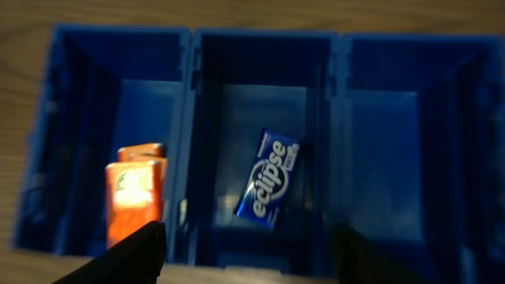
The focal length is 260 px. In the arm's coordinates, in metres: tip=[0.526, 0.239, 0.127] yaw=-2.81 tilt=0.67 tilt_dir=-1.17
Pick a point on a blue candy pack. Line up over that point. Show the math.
Blue candy pack: pixel (268, 189)
Spot straight below the gripper: (260, 206)
Error right in the picture ≈ 0.007 m
Error up in the picture ≈ 0.014 m
Picture right, in the arm's axes = (cos(yaw), sin(yaw)) = (cos(-2.81), sin(-2.81)) = (-0.946, -0.326)
Picture up, in the arm's axes = (-sin(yaw), cos(yaw)) = (0.326, -0.946)
Move = error right × picture right + error up × picture up = 0.007 × (-0.946, -0.326) + 0.014 × (0.326, -0.946) = (-0.002, -0.016) m
Goal = tip + move = (0.526, 0.239) + (-0.002, -0.016) = (0.524, 0.223) m
Distance to move = √((-0.002)² + (-0.016)²) = 0.016 m
Lined up before the move (within 0.02 m)? 0.016 < 0.02, so yes
